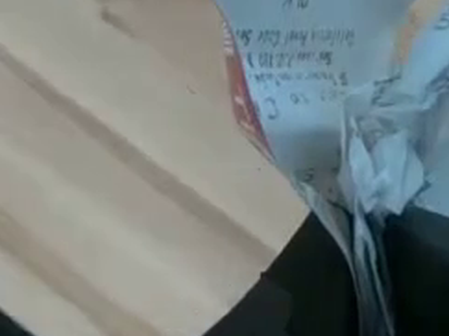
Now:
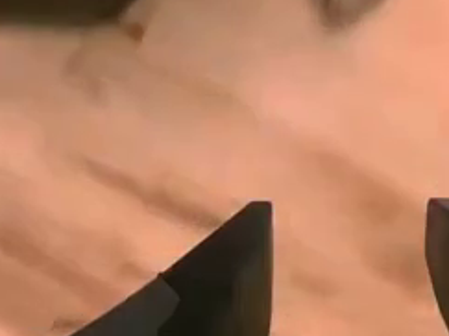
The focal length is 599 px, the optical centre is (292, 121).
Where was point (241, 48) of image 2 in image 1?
out of view
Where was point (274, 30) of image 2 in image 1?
out of view
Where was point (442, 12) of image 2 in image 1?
out of view
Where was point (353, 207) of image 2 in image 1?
out of view
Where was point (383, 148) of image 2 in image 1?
out of view
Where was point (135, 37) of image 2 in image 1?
out of view
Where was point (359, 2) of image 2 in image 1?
out of view
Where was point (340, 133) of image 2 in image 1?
out of view
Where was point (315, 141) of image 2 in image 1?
out of view
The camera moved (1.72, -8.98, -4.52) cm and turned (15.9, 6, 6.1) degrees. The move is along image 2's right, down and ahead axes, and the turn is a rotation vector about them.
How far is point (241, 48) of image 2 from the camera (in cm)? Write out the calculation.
Same point in image 1: out of view, so can't triangulate
Depth ≈ 30.2 cm
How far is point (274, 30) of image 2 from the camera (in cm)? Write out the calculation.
Same point in image 1: out of view, so can't triangulate
Depth ≈ 30.0 cm
